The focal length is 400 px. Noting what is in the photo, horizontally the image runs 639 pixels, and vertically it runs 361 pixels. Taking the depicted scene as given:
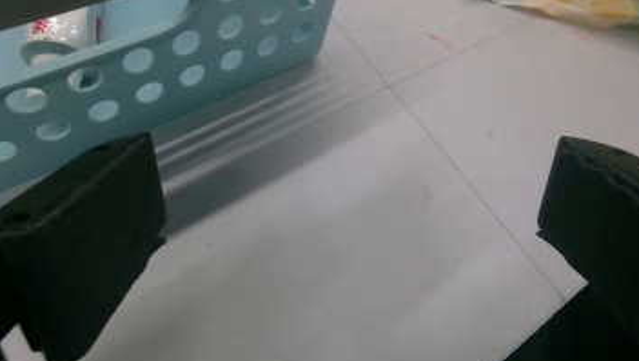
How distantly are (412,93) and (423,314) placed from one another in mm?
94

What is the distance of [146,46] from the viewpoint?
109 mm

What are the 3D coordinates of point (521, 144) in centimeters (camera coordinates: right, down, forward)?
(8.8, -1.6, 17.0)

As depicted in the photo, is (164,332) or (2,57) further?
(2,57)

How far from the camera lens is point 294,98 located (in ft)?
0.54

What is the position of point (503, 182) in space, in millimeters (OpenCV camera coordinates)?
(76, 1, 160)

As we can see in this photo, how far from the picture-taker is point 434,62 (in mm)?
184

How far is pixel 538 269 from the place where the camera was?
5.71 inches

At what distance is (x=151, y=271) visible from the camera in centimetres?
12.6

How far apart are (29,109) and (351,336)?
11.4cm

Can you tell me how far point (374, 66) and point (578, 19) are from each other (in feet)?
0.42

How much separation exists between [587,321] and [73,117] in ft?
0.60

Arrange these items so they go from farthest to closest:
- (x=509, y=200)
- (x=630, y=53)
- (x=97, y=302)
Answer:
1. (x=630, y=53)
2. (x=509, y=200)
3. (x=97, y=302)

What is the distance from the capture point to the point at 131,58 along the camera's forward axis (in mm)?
112

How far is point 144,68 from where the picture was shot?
4.60 inches

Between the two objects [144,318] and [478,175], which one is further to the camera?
[478,175]

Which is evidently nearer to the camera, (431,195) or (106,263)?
(106,263)

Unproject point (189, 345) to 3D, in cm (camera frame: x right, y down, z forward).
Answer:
(-3.9, 5.0, 11.8)

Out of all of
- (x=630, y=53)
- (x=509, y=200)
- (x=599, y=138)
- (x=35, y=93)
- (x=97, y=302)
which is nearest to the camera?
(x=97, y=302)

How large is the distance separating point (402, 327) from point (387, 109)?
88mm

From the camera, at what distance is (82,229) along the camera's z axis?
0.06m

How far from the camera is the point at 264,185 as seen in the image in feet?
0.47

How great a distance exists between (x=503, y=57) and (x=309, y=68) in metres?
0.10
